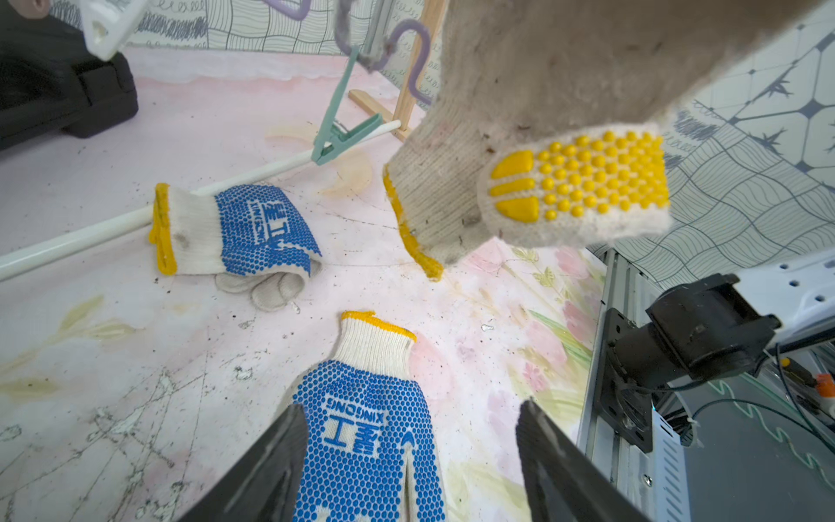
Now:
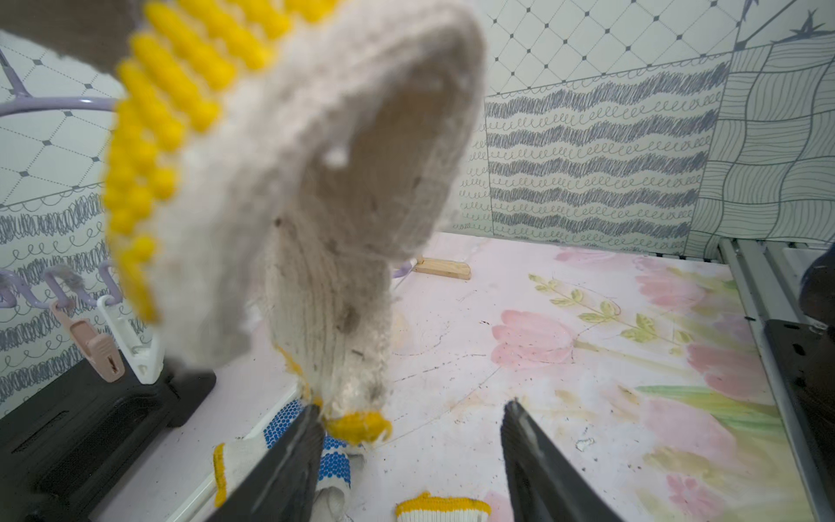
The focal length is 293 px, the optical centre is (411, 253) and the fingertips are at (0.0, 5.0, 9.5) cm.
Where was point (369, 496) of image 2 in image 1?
[316, 297]
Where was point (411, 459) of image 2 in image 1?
[359, 285]
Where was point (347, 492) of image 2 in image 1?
[306, 284]
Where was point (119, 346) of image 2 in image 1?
out of view
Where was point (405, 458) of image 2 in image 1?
[354, 282]
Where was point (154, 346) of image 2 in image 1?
[131, 10]
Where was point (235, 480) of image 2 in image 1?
[182, 226]
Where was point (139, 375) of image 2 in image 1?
[89, 36]
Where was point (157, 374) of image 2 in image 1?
[112, 53]
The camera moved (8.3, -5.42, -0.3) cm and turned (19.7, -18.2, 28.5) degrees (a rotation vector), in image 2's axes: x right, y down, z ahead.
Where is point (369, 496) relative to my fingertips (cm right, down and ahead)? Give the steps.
In image 1: (316, 297)
Lens distortion: small
Without the rotation = (316, 297) rotated by (-19.7, 18.2, -28.5) degrees = (465, 425)
Disparity in x = 465 − 369 = 96 px
Pixels from centre = 465 − 411 = 54 px
Depth = (focal length × move right − pixels from centre × move ahead) ÷ disparity = (293 × 8.3 − 54 × (-0.3)) ÷ 96 = (2431.9 − (-16.2)) ÷ 96 = 2448.1 ÷ 96 = 25.5 cm
Right of the camera ≈ -3.7 cm
Down from the camera ≈ 19.8 cm
From the fingertips = (right, down, depth) − fingertips = (-3.7, 19.8, 25.5) − (0.0, 5.0, 9.5) = (-3.7, 14.8, 16.0) cm
Between the fingers? no
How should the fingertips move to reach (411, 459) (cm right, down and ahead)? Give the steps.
In image 1: (359, 285)
Lens distortion: small
Without the rotation = (359, 285) rotated by (-19.7, 18.2, -28.5) degrees = (501, 392)
Disparity in x = 501 − 411 = 90 px
Pixels from centre = 501 − 411 = 90 px
Depth = (focal length × move right − pixels from centre × move ahead) ÷ disparity = (293 × 8.3 − 90 × (-0.3)) ÷ 90 = (2431.9 − (-27)) ÷ 90 = 2458.9 ÷ 90 = 27.3 cm
Right of the camera ≈ 0.0 cm
Down from the camera ≈ 17.9 cm
From the fingertips = (right, down, depth) − fingertips = (0.0, 17.9, 27.3) − (0.0, 5.0, 9.5) = (0.0, 12.9, 17.8) cm
Between the fingers? no
